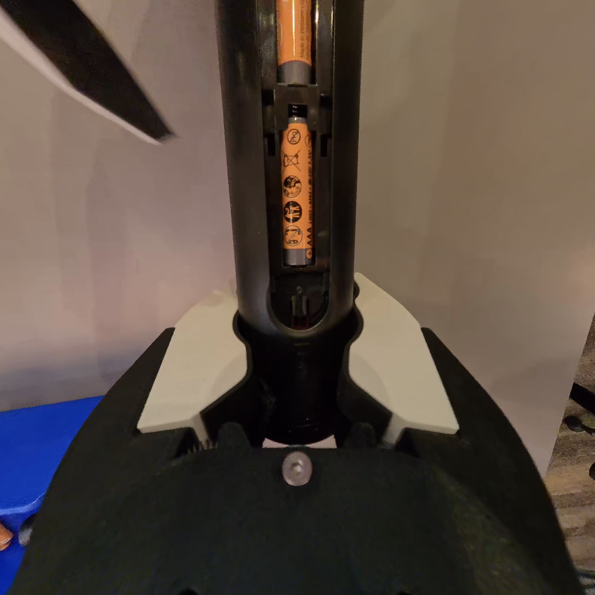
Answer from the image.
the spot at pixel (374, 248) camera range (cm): 18.6
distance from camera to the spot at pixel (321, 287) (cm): 8.9
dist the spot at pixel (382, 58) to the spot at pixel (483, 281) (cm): 16.8
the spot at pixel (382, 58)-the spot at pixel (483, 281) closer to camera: spot at pixel (382, 58)
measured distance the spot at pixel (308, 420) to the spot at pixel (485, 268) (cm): 18.5
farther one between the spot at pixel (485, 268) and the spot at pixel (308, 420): spot at pixel (485, 268)
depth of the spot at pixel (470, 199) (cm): 17.5
